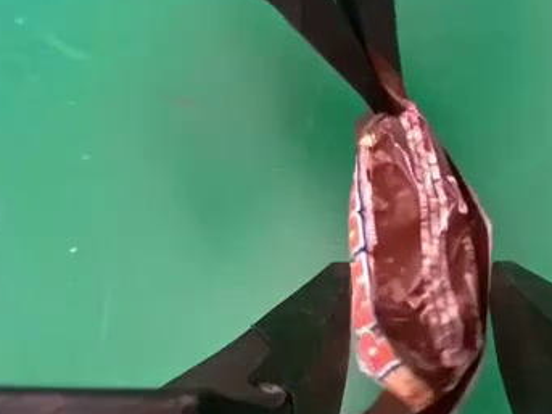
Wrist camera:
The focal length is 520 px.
* **the spot at pixel x=251, y=219 compared to the spot at pixel x=547, y=260, nearer:** the spot at pixel x=547, y=260
* **the spot at pixel x=184, y=62 distance to camera:** 198 millimetres
* **dist the spot at pixel x=340, y=401 to the spot at pixel x=184, y=62:** 145 millimetres
* **the spot at pixel x=340, y=401 z distance from camera:** 91 millimetres
* **farther from camera (the spot at pixel x=404, y=182 vs the spot at pixel x=436, y=115):** the spot at pixel x=436, y=115
* **the spot at pixel x=443, y=393 distance from lens:** 106 millimetres
